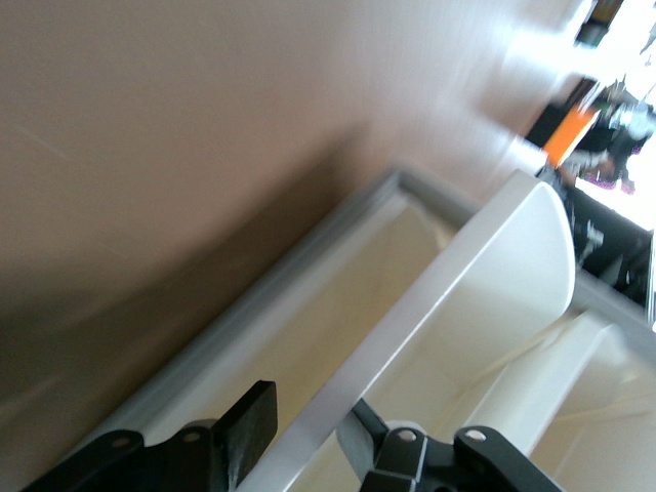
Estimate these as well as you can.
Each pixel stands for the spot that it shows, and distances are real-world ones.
Prompt: How far is the spot at 230,18 from the spot at 34,137? Round it. Say it as you would aloud.
Response: six centimetres

Prompt: Compared with the spot at 34,137, is the spot at 29,445 closer to the camera?
Response: no

Prompt: Estimate the distance between the camera and the spot at 230,18. Round it. Say it as you would aloud.
Response: eleven centimetres

Prompt: Distance from camera to the spot at 517,381: does it exceed 50 centimetres?
Response: no

Prompt: How far off is the spot at 156,39 from whoever took this picture? Round it. Say it as you would aloud.
Response: nine centimetres

Prompt: How far is the spot at 169,327 from where the picture was taken? Round it. Say it as you would aloud.
Response: eighteen centimetres

Prompt: Distance of the spot at 258,59 from the lens? Round it. Say it as you would aloud.
Response: twelve centimetres

